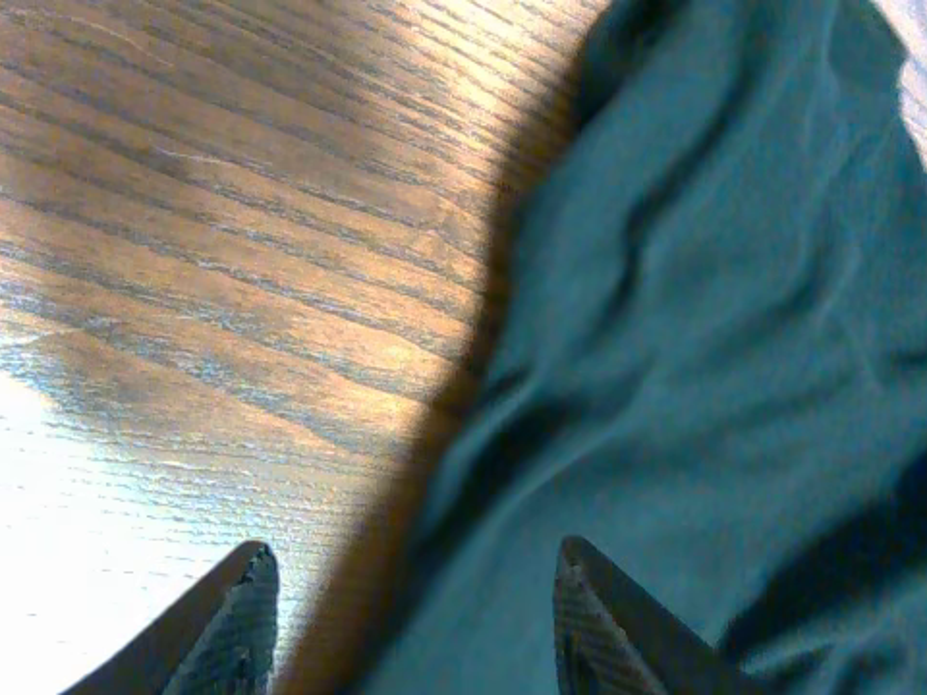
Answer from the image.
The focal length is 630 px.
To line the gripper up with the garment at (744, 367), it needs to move 5.6 inches to the right.
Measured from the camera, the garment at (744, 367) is 10.1 inches away.
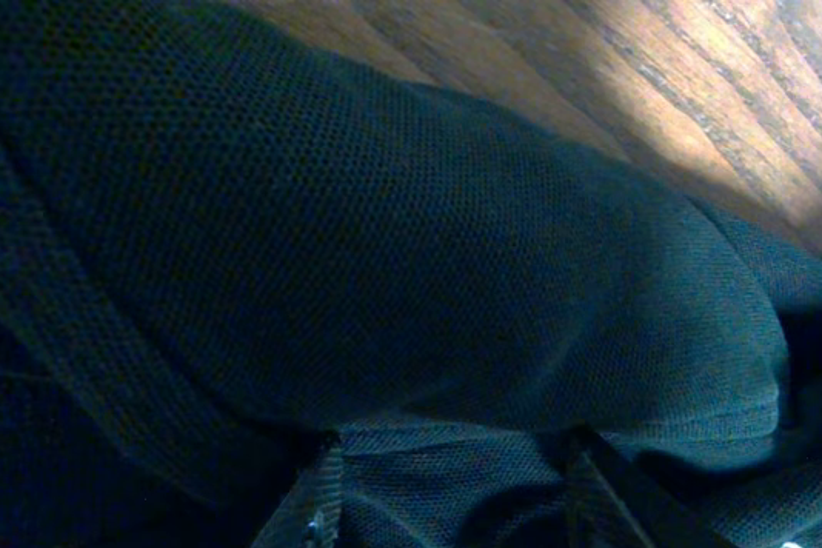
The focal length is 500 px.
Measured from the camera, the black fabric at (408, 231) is 2.9 inches away.
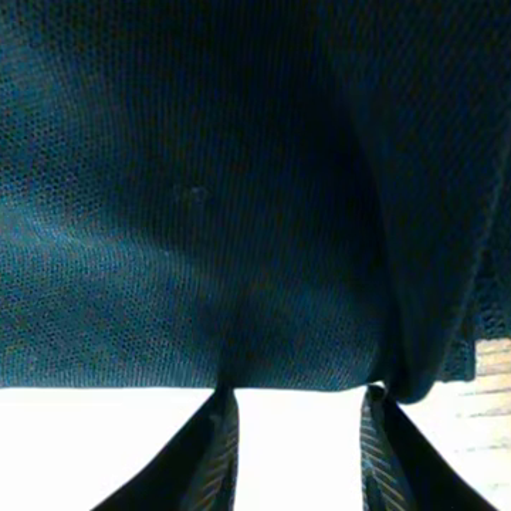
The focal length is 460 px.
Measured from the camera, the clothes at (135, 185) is 3.2 inches away.
